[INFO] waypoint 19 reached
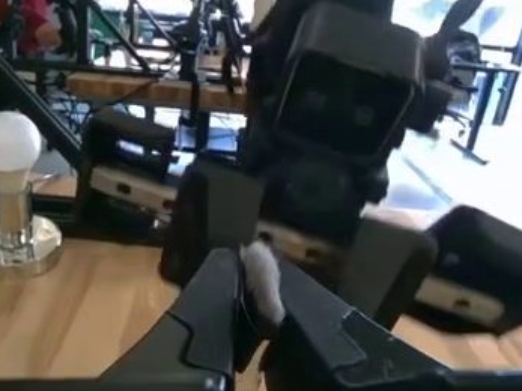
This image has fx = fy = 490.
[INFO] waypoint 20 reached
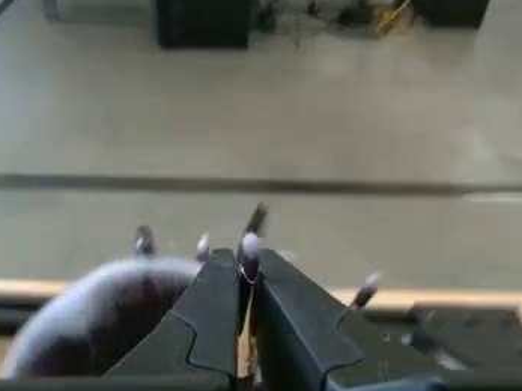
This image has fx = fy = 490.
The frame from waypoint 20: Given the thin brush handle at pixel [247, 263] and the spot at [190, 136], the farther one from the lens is the spot at [190, 136].
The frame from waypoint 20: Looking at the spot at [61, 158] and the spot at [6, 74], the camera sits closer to the spot at [61, 158].
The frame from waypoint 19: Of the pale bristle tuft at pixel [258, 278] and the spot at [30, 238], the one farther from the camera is the spot at [30, 238].
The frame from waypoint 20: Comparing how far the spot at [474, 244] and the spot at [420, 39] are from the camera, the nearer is the spot at [474, 244].
